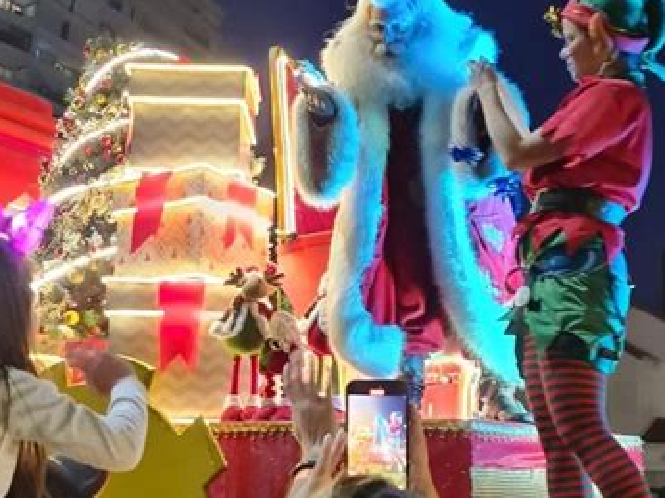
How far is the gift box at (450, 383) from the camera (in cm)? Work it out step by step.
Endpoints: (450, 354), (450, 420)
Actual size ≈ 26.4 cm
Size in the image = 420 − 354 = 66 px
Focal length ≈ 930 px
Distance from the camera = focal length × actual size ÷ size in the image = 930 × 26.4 ÷ 66 = 372.0 cm
